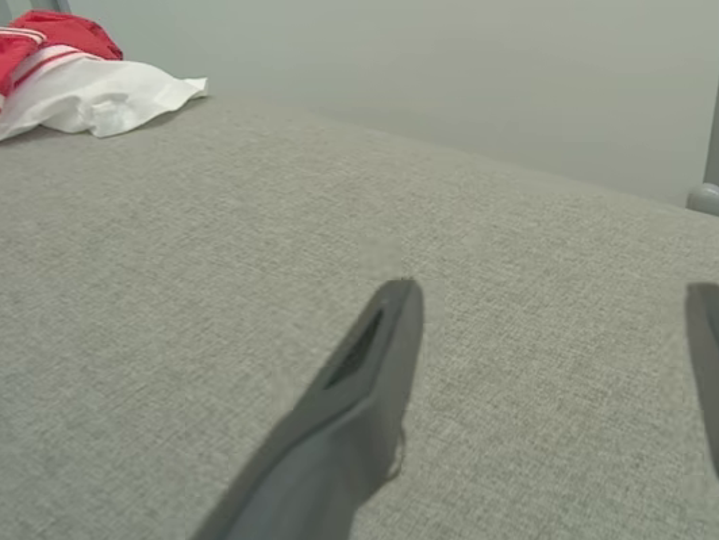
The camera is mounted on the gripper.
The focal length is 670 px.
What distance is point (203,76) from the camera at? Answer: about 97.6 centimetres
Please report the distance between the lens and point (218,169). Answer: about 39.4 centimetres
Which is farther out, point (514,317) or point (118,513)? Answer: point (514,317)
how far away is point (310,439) from point (99,355) Answer: about 20.9 centimetres
distance from camera to point (133,91)? Answer: about 47.6 centimetres
Give the depth of point (310,439) relative to the camera. Answer: about 8.0 centimetres
What's the depth of point (99,355) in this frame? Answer: about 27.0 centimetres
How much distance lies between point (118,513) and point (203,76), point to point? Answer: about 84.6 centimetres
